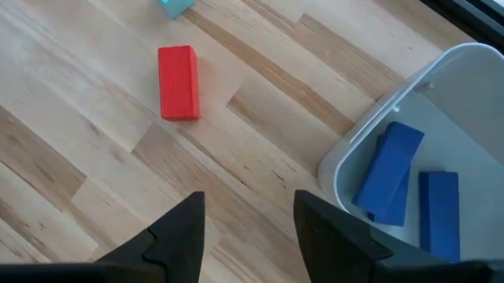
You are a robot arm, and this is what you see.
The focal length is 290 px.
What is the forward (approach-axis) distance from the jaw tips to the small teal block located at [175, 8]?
19.9 cm
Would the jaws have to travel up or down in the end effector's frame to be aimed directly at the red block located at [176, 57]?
Up
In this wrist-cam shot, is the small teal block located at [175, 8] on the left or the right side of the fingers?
Left
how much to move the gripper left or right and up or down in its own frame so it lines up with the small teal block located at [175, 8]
Left by 5.7 cm and up by 8.6 cm
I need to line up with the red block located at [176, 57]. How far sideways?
Left by 5.3 cm
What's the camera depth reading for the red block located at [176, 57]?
24.8 cm
